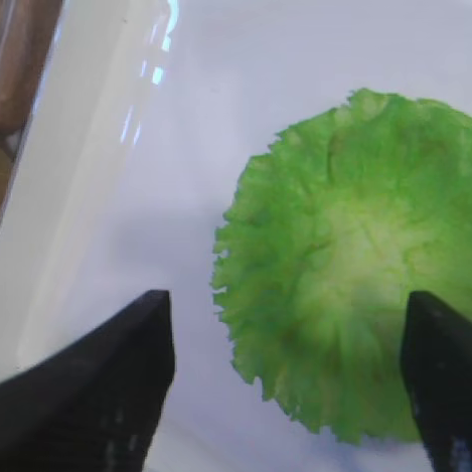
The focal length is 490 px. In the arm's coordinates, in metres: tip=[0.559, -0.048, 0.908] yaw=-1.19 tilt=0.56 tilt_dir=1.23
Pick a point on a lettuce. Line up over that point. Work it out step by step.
Lettuce: pixel (387, 252)
Going straight down, the gripper lands at: (349, 297)
Offset right in the image ≈ 0.013 m
Offset up in the image ≈ 0.016 m
Image right, in the arm's axes = (cos(yaw), sin(yaw)) = (cos(-1.19), sin(-1.19)) = (0.372, -0.928)
Image up, in the arm's axes = (-sin(yaw), cos(yaw)) = (0.928, 0.372)
Move = offset right × image right + offset up × image up = 0.013 × (0.372, -0.928) + 0.016 × (0.928, 0.372) = (0.020, -0.006) m
Target = tip + move = (0.559, -0.048) + (0.020, -0.006) = (0.579, -0.054) m
Distance to move = √(0.020² + (-0.006)²) = 0.021 m
Lined up before the move (within 0.02 m)? 0.021 ≥ 0.02, so no
